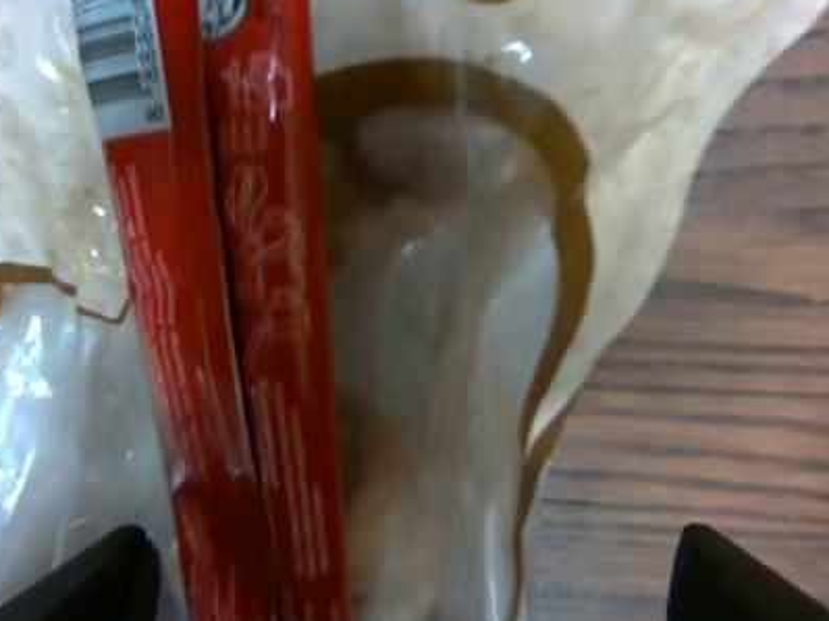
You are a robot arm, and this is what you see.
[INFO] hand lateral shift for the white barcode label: left 30mm
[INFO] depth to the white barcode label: 77mm
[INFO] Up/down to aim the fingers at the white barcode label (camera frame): up
